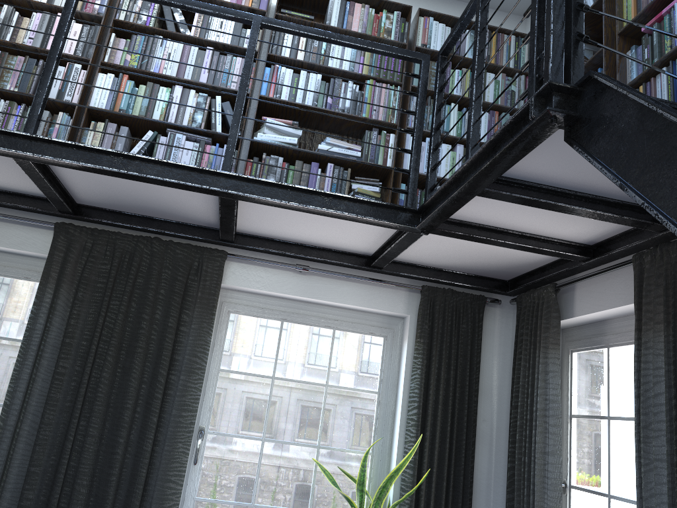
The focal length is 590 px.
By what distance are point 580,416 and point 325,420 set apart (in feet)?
4.53

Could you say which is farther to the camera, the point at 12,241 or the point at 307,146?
the point at 307,146

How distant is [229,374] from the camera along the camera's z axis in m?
3.38

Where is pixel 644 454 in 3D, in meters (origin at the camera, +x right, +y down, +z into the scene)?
(1.11, 0.81, 2.13)

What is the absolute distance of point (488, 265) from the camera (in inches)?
132

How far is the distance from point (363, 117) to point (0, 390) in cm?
252

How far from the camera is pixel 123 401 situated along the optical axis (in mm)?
2984

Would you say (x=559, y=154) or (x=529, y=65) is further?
(x=559, y=154)

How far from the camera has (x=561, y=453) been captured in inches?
111

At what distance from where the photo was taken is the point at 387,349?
11.7ft

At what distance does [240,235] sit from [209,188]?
36.0 inches

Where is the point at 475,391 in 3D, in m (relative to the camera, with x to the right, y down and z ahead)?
(0.79, 0.93, 3.38)

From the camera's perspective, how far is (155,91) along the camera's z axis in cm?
334

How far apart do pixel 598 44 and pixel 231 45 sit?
2398mm

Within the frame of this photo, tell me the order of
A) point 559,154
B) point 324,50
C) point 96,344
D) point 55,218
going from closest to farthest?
point 559,154, point 96,344, point 55,218, point 324,50

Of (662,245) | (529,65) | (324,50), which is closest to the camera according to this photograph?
(529,65)

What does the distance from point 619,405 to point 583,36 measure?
1.85m

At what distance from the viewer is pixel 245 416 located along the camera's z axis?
3332 mm

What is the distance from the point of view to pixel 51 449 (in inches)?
114

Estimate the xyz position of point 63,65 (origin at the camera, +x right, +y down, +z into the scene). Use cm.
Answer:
(-158, -95, 338)

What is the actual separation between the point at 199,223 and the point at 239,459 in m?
1.34

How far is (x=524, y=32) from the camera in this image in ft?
14.0

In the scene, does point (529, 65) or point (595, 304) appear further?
point (595, 304)
